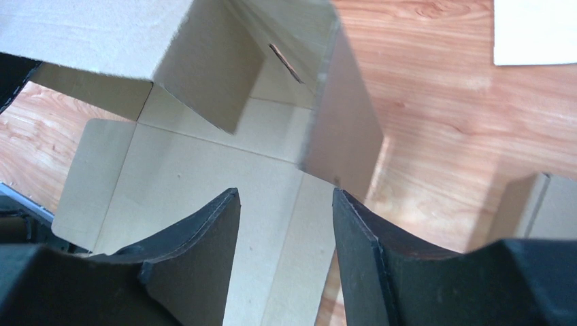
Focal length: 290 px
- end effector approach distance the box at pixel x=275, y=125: 15.1 centimeters.
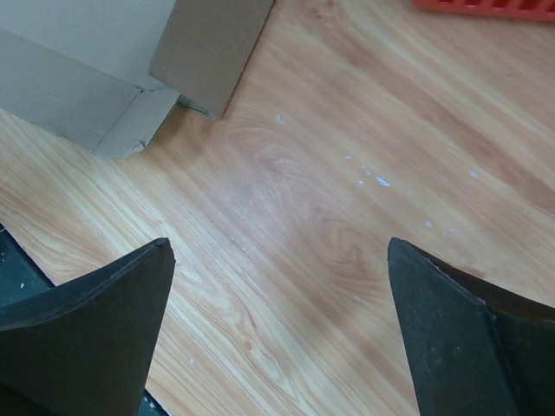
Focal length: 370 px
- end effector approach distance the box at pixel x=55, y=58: 18.7 centimeters.
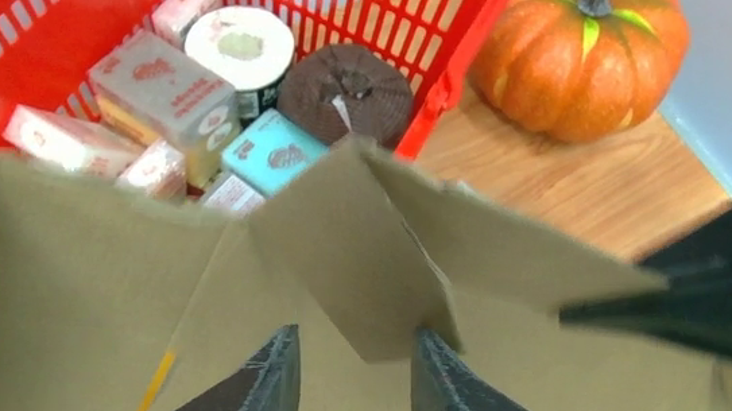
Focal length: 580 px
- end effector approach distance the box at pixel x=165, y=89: 34.2 centimeters.
